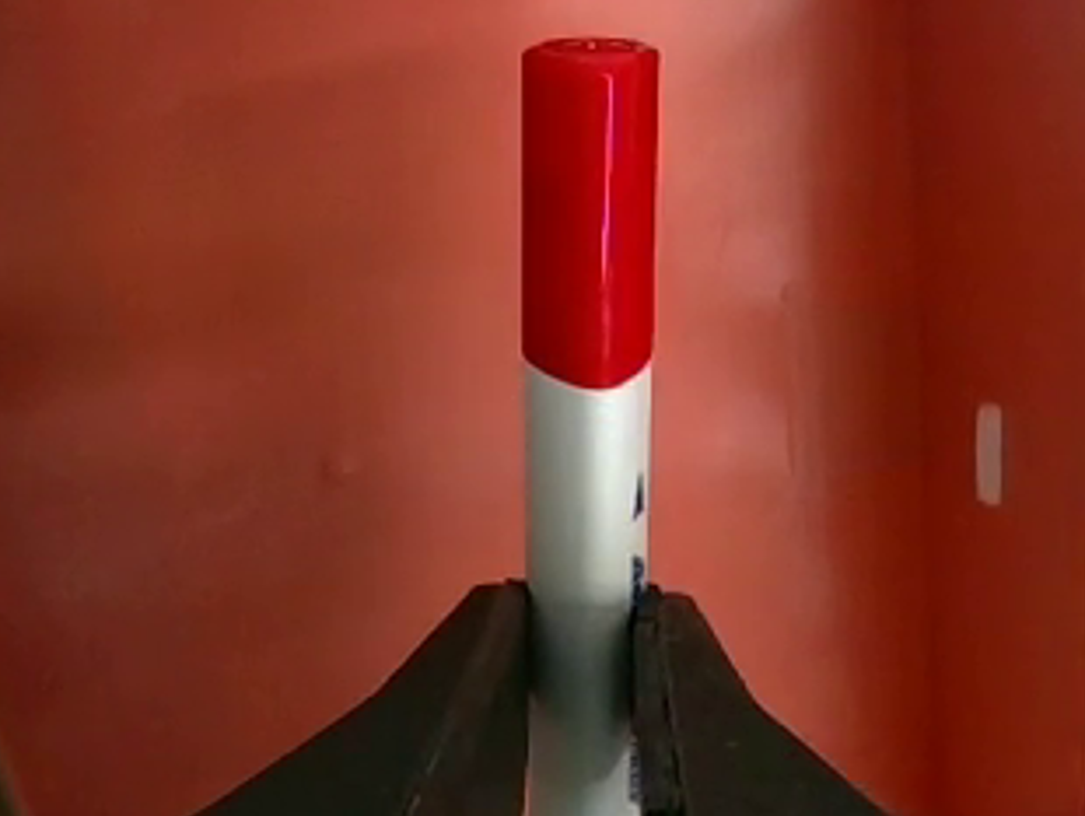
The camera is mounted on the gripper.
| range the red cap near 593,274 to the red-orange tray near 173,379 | 0.112 meters |
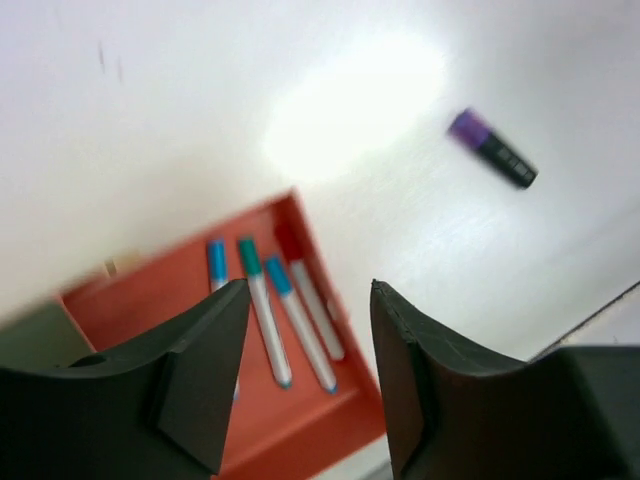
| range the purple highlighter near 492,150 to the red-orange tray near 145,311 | 0.342 meters |
